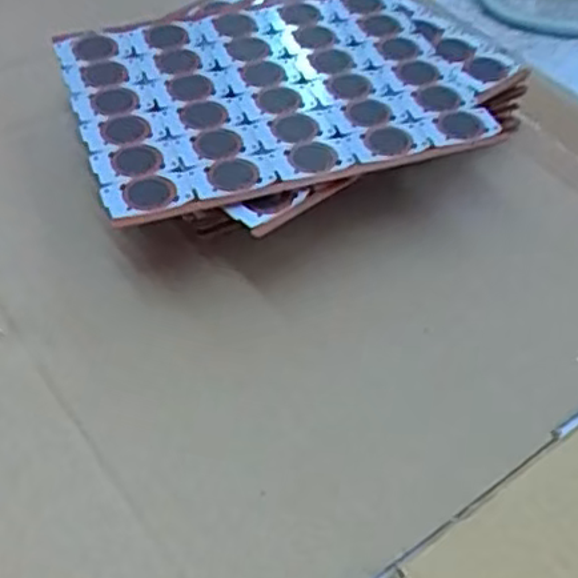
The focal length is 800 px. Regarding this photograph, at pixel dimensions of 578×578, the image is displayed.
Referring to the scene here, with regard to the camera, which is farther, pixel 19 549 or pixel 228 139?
pixel 228 139

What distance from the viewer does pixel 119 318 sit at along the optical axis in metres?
0.274

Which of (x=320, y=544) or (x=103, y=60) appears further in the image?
(x=103, y=60)

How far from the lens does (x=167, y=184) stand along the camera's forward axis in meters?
0.273

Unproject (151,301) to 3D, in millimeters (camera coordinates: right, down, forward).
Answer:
(-49, 4, 282)

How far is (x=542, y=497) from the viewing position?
0.800 ft

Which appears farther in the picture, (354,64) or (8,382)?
(354,64)

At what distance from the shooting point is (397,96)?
0.322 metres

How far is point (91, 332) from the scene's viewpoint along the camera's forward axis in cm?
26.9

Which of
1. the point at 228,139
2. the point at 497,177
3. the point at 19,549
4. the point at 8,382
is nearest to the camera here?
the point at 19,549

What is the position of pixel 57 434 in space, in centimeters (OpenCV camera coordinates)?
(-7.1, 4.5, 24.5)

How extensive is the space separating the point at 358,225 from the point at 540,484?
0.113m

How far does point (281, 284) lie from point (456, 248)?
0.068 meters

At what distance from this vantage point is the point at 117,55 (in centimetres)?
31.2

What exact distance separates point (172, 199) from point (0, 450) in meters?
0.097

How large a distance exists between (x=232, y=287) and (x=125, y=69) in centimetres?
9.8

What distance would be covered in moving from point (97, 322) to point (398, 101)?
5.81 inches

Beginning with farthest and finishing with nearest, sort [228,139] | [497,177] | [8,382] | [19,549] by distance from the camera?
1. [497,177]
2. [228,139]
3. [8,382]
4. [19,549]

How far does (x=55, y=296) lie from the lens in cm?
27.8

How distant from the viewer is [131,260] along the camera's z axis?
291mm

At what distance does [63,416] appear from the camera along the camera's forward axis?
24.8cm

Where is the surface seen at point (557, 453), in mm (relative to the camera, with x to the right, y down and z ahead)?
(85, 52, 255)

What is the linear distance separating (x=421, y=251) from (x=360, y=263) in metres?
0.024
